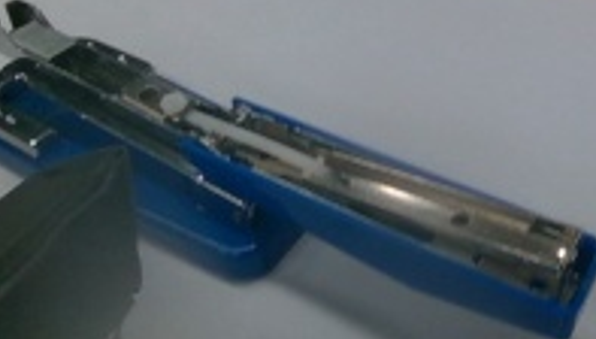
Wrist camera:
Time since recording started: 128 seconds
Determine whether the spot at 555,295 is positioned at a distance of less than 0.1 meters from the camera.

No

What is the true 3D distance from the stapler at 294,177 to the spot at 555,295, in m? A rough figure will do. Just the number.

0.07

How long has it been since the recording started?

It has been 128 seconds since the recording started.

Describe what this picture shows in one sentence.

A blue and silver metal stapler lies opened out on a pale surface, with a dark grey, angular gripper part at the lower left.

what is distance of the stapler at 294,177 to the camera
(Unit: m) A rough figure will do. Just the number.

0.17

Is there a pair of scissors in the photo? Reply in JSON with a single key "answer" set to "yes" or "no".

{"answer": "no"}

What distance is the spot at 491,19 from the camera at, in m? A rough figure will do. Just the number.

0.28

